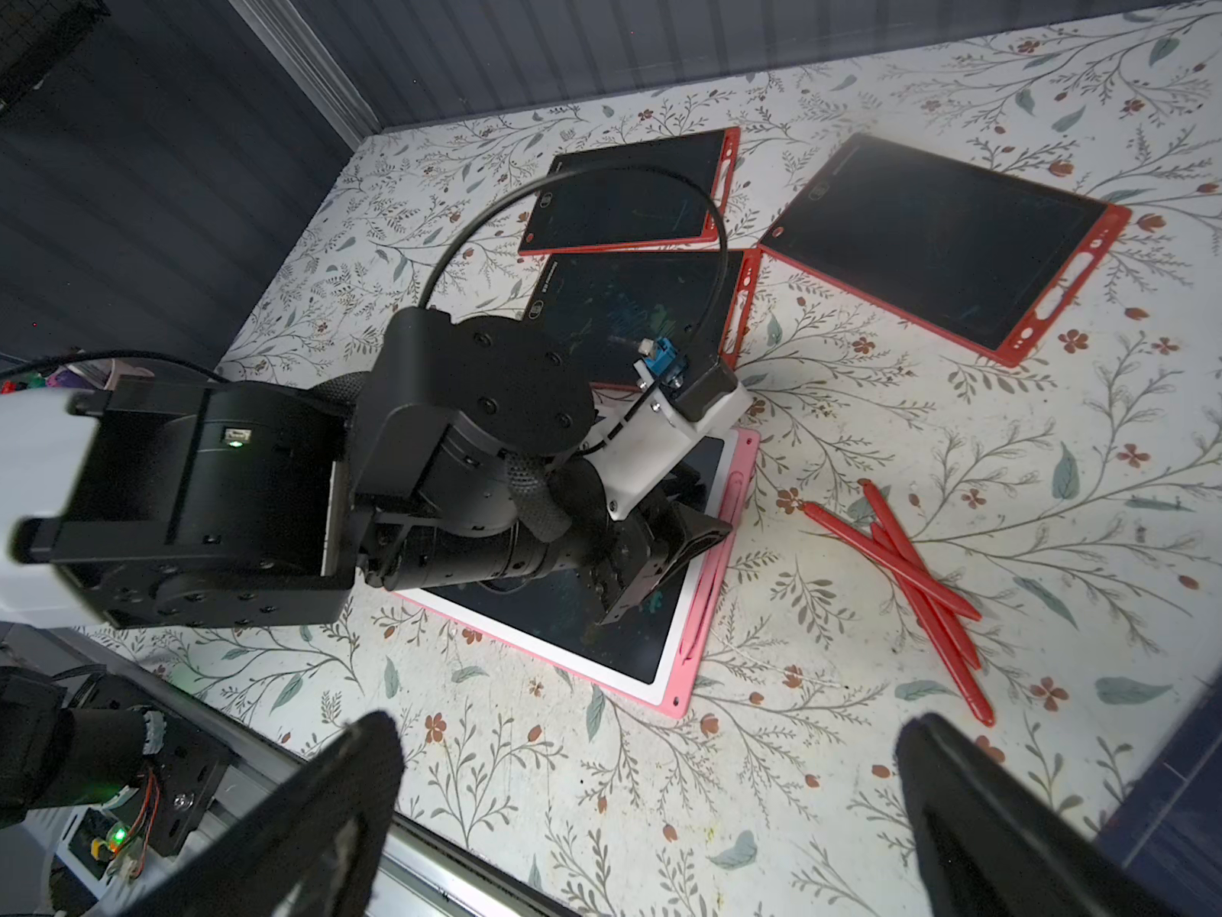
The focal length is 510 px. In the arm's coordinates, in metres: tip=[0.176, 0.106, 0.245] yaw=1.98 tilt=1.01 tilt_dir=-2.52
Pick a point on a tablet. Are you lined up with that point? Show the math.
Tablet: pixel (963, 246)
Where the gripper would land if it went straight down: (788, 757)
Offset right in the image ~ 0.165 m
Offset up in the image ~ 0.315 m
Image right, in the arm's axes = (cos(yaw), sin(yaw)) = (cos(1.98), sin(1.98)) = (-0.398, 0.917)
Image up, in the arm's axes = (-sin(yaw), cos(yaw)) = (-0.917, -0.398)
Move = offset right * image right + offset up * image up = 0.165 * (-0.398, 0.917) + 0.315 * (-0.917, -0.398) = (-0.355, 0.026) m
Target = tip + move = (0.176, 0.106) + (-0.355, 0.026) = (-0.179, 0.132) m
Length of the move = sqrt((-0.355)**2 + 0.026**2) = 0.356 m
Lined up (within 0.02 m)? 0.356 >= 0.02, so no
